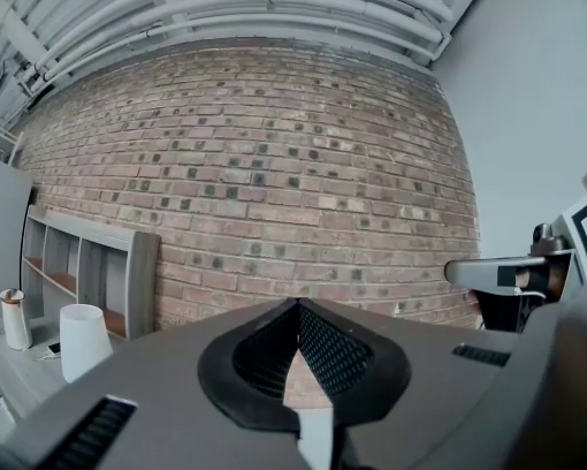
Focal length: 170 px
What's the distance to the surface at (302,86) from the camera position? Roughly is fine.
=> 620 mm
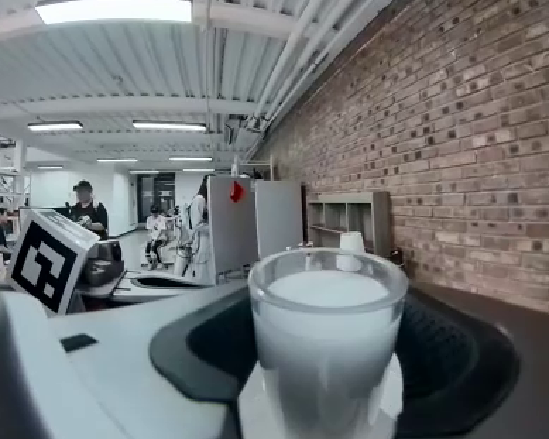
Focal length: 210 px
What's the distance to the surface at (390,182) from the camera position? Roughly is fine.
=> 1093 mm
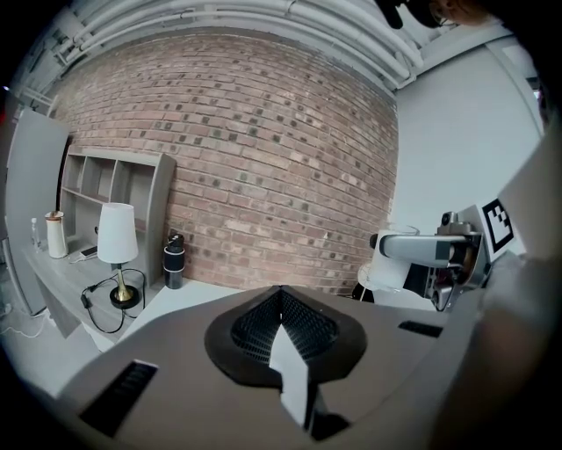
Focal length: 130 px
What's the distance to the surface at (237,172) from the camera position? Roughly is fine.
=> 584 mm
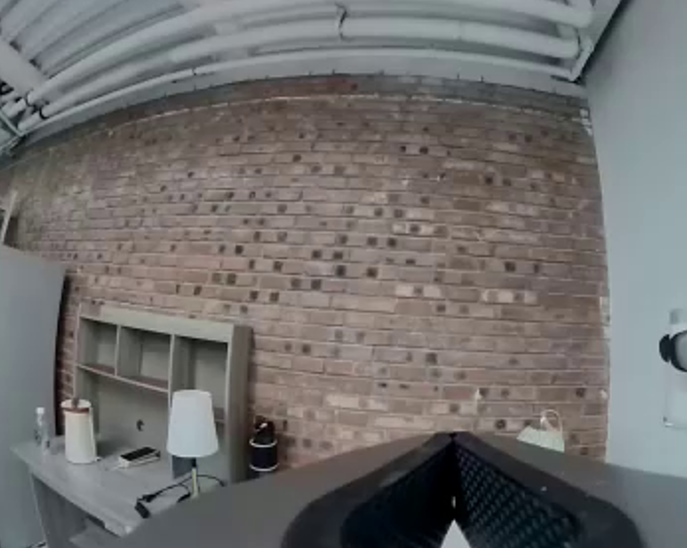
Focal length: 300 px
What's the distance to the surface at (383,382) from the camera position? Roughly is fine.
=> 1009 mm
